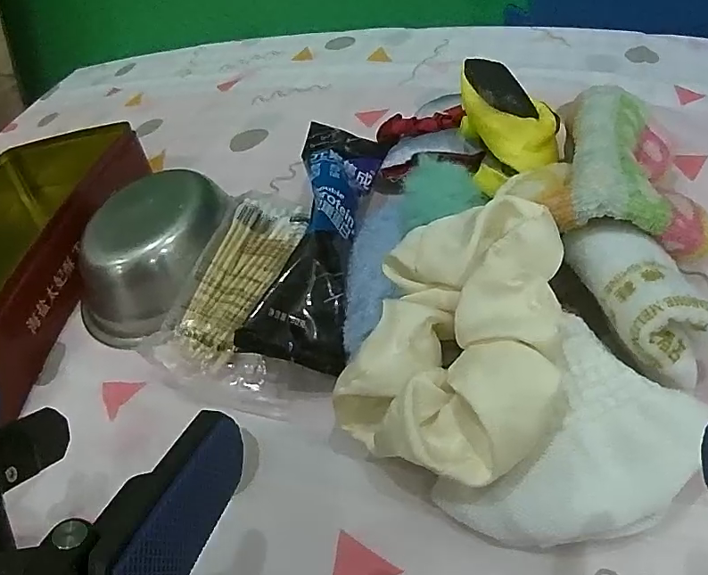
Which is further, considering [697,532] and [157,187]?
[157,187]

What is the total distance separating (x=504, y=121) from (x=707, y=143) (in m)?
0.16

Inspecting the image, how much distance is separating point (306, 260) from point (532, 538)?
0.14 metres

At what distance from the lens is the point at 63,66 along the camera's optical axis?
0.75m

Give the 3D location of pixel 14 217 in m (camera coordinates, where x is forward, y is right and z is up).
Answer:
(0.439, -0.321, 0.057)

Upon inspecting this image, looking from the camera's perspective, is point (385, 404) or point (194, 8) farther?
point (194, 8)

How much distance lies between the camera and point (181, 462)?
95 millimetres

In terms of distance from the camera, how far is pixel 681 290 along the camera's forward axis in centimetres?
15.6

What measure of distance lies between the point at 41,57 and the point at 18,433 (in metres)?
0.85

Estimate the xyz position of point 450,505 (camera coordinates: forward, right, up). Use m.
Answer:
(0.175, 0.030, -0.074)

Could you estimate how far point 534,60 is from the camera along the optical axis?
0.41 meters

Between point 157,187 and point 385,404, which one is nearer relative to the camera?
point 385,404

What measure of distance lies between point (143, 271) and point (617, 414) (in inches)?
9.18

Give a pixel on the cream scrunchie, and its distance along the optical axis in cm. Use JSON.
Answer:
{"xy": [465, 347], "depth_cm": 17.7}

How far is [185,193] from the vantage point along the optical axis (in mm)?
301

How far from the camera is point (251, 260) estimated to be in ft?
0.93

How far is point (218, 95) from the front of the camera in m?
0.49

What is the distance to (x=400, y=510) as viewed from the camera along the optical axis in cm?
19.1
